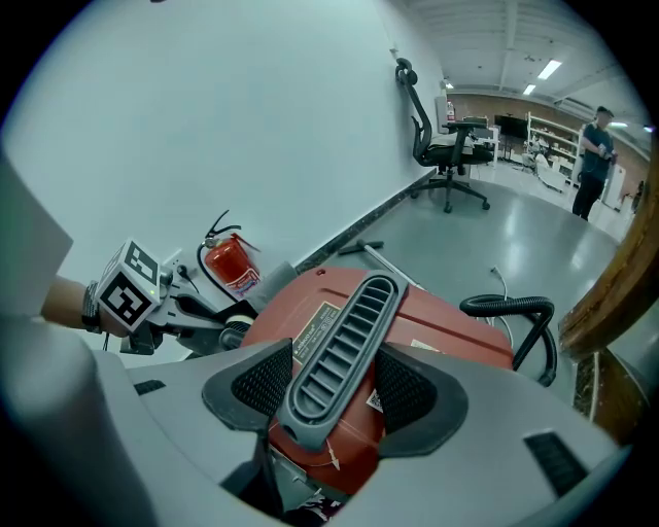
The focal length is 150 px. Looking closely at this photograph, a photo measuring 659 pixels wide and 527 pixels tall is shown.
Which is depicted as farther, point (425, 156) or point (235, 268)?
point (425, 156)

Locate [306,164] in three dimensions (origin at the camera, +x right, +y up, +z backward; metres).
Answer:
(-0.108, 0.438, -0.601)

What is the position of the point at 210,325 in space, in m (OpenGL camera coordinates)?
(-0.188, -0.095, -0.197)

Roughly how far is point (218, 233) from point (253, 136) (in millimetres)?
367

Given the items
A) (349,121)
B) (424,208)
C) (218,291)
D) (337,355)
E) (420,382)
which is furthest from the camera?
(424,208)

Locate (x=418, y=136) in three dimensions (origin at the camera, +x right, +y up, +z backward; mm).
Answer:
(667, 985, -893)

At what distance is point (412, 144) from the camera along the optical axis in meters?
1.077

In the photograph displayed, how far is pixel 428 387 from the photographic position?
5.2 cm

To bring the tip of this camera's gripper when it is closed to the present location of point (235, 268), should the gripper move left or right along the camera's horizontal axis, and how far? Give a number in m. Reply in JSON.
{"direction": "left", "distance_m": 0.294}

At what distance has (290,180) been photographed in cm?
59.0

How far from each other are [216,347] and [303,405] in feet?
0.756

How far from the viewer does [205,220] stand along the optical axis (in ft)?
1.427

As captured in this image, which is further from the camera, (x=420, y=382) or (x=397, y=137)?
(x=397, y=137)

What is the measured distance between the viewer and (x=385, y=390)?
0.278 ft

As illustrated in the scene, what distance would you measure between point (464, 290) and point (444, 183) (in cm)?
102.0

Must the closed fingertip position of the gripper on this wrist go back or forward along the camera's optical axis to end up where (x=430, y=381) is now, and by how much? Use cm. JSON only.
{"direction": "back", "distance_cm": 5.4}

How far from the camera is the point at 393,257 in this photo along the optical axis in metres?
0.780

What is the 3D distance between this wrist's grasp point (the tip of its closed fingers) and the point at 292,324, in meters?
0.044

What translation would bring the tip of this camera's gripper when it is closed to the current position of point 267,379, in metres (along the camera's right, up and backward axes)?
(-0.031, -0.015, 0.031)

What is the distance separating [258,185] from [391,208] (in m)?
1.010

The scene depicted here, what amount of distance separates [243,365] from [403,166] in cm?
148.7

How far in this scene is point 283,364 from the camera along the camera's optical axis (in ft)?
0.309

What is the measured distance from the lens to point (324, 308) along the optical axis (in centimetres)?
14.4

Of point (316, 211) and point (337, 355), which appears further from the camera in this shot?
point (316, 211)

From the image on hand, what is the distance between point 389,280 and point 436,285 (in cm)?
62.8

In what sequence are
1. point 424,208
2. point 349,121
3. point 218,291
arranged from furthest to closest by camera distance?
point 424,208
point 349,121
point 218,291

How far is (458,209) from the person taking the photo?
3.157 feet
